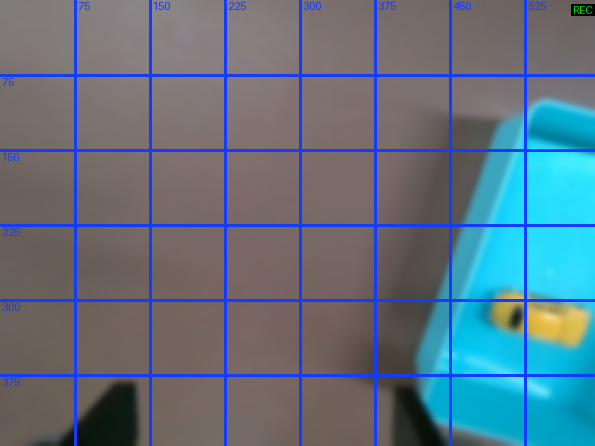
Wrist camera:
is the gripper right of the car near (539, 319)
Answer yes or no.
no

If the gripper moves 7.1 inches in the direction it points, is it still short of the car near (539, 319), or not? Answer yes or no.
yes

